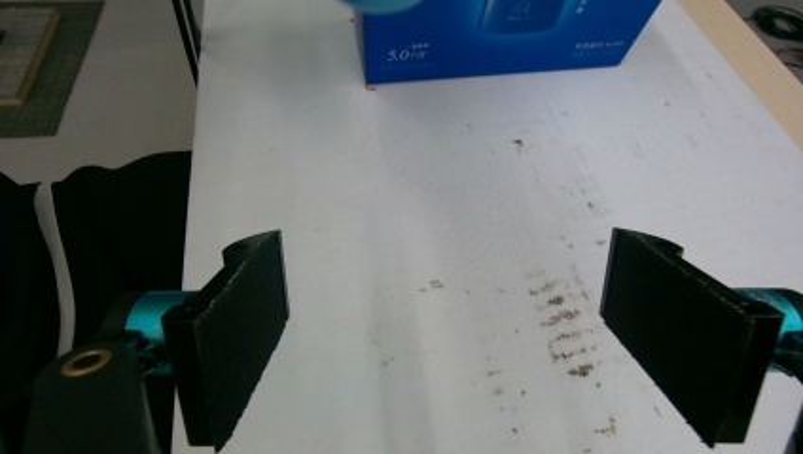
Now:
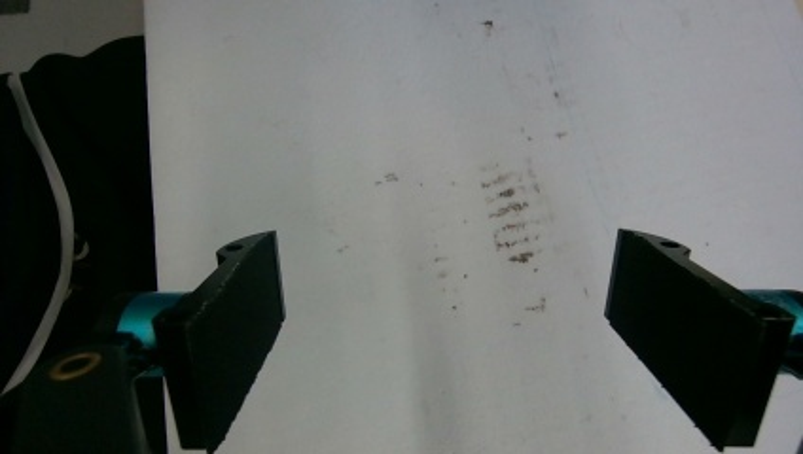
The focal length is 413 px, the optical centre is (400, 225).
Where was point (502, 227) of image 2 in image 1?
[556, 337]
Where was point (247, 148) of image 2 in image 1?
[286, 253]
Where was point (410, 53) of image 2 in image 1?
[447, 166]
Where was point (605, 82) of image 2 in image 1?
[633, 194]
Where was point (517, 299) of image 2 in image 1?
[584, 420]
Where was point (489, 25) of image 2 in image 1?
[519, 143]
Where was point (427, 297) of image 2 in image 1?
[484, 418]
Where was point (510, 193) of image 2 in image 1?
[559, 301]
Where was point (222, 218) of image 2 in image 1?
hidden
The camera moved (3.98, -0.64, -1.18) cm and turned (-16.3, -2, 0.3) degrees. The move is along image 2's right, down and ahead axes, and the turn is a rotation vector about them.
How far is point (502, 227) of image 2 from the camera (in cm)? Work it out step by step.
Same point in image 1: (556, 337)
Lens distortion: small
Corrected for the turn = (556, 337) rotated by (16.3, 2, -0.3) degrees = (567, 217)
Shift in x = 567 − 502 = 65 px
Pixels from centre = 567 − 400 = 167 px
Depth = (focal length × move right − pixels from centre × move ahead) / shift = (413 × 3.98 − 167 × (-1.18)) / 65 = (1643.74 − (-197.06)) / 65 = 1840.8 / 65 = 28.3 cm
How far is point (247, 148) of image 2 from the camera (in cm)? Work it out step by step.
Same point in image 1: (286, 253)
Lens distortion: small
Corrected for the turn = (286, 253) rotated by (16.3, 2, -0.3) degrees = (299, 135)
Shift in x = 299 − 247 = 52 px
Pixels from centre = 299 − 400 = -101 px
Depth = (focal length × move right − pixels from centre × move ahead) / shift = (413 × 3.98 − (-101) × (-1.18)) / 52 = (1643.74 − 119.18) / 52 = 1524.56 / 52 = 29.3 cm
